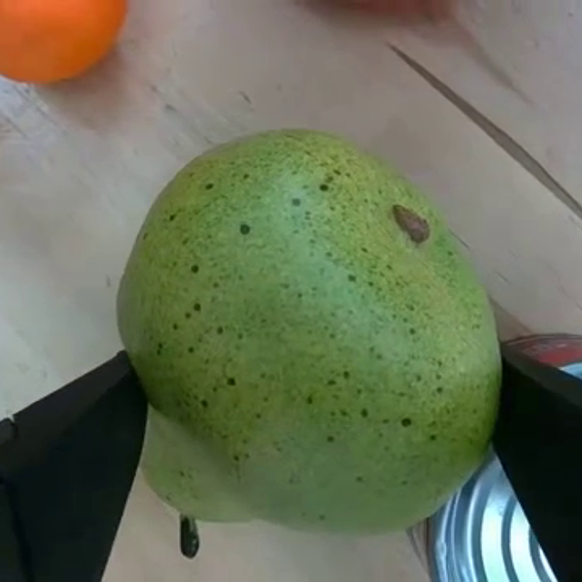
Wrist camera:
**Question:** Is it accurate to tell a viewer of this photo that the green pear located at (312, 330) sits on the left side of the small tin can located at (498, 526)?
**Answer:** yes

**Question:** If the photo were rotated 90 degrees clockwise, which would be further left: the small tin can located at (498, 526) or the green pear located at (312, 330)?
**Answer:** the small tin can

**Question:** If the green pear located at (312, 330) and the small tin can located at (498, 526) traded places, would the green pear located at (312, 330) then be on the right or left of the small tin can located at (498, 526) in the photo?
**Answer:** right

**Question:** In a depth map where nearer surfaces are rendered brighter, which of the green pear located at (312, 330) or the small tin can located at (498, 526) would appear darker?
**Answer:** the small tin can

